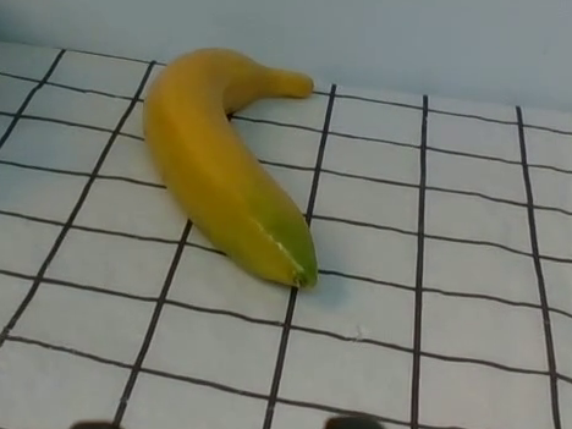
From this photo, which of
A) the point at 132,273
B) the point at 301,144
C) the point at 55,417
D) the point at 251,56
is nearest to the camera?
the point at 55,417

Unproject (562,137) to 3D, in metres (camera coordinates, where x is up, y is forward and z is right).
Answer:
(0.040, 0.588, 0.142)

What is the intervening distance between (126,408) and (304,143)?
21.6 cm

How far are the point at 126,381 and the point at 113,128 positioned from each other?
18.8 cm

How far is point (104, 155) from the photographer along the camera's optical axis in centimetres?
51.5

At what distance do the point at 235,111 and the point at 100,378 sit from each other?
223 mm

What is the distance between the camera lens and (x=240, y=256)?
1.448ft

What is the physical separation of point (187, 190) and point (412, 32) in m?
0.183

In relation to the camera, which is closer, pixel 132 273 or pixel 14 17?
pixel 132 273

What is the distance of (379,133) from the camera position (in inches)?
22.32

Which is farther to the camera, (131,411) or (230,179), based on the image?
(230,179)

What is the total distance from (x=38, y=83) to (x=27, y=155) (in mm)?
77

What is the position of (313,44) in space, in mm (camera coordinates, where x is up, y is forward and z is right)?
(91, 597, 15)

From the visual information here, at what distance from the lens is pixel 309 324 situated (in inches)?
16.67

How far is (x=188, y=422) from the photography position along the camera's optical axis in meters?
0.369

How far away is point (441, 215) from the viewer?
0.506 m

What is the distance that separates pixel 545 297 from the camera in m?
0.459

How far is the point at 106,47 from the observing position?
0.607 meters

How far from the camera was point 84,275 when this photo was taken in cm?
43.2

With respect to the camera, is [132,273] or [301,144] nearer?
[132,273]

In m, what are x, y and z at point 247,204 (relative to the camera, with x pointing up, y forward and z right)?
(0.004, 0.441, -0.015)

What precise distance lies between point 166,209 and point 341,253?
78mm

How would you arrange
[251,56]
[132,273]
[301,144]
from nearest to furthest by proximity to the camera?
[132,273], [301,144], [251,56]
